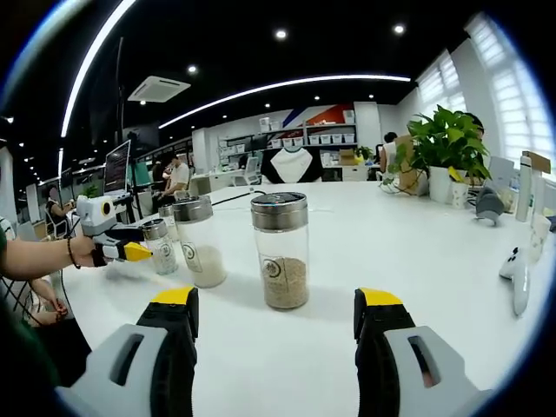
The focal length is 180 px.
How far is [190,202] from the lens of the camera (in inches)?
8.02

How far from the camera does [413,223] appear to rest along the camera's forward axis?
34.9 cm

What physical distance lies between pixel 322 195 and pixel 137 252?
2.174ft

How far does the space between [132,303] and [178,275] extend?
97 millimetres

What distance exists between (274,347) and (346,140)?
16.375 feet

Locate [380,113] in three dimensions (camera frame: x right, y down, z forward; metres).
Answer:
(2.973, -2.691, 4.053)

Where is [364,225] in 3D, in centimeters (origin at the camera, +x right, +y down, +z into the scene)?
(20.5, 3.9, 38.9)

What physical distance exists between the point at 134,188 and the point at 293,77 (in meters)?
3.763

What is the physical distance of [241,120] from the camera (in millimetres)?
5253

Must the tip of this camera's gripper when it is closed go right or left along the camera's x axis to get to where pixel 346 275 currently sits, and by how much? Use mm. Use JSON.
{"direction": "right", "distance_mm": 85}

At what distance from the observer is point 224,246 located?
36.1cm

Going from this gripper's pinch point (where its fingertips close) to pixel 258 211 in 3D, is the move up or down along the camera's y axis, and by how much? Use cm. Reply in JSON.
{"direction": "up", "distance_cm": 5.3}

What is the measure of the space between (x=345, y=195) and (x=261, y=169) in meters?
0.809

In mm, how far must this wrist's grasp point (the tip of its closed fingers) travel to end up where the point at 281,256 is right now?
37

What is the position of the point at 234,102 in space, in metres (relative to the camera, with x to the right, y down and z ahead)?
(-1.235, -3.146, 4.725)

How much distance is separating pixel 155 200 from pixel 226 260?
228.4 centimetres

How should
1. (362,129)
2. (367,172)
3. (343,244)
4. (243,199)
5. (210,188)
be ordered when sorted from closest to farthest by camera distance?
(343,244)
(243,199)
(367,172)
(210,188)
(362,129)

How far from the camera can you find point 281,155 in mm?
1379

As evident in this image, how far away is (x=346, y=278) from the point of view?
0.222 m

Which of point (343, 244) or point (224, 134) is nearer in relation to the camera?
point (343, 244)

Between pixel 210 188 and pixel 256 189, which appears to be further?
pixel 210 188

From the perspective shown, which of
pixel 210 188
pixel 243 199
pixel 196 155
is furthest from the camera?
pixel 196 155

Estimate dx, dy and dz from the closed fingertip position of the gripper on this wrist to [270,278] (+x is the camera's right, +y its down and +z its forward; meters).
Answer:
(-0.016, 0.013, 0.044)

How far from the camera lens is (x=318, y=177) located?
1.275 m

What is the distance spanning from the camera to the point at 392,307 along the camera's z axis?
0.071 m

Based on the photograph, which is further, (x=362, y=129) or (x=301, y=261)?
(x=362, y=129)

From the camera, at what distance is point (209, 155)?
559.2cm
